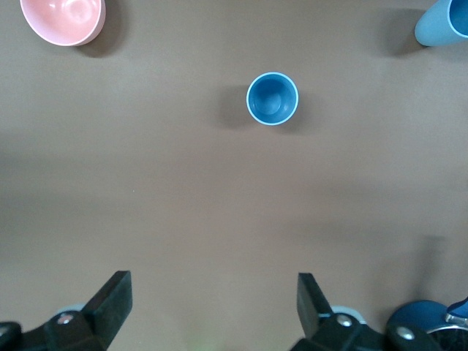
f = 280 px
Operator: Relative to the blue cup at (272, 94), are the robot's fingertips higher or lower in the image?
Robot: lower
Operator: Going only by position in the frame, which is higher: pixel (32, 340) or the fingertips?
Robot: the fingertips
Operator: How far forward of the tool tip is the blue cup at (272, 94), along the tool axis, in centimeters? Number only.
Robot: 38.6
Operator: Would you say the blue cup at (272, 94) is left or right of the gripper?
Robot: right
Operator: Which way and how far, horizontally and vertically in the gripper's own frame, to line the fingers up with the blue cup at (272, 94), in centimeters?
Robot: right by 8.3, up by 16.9
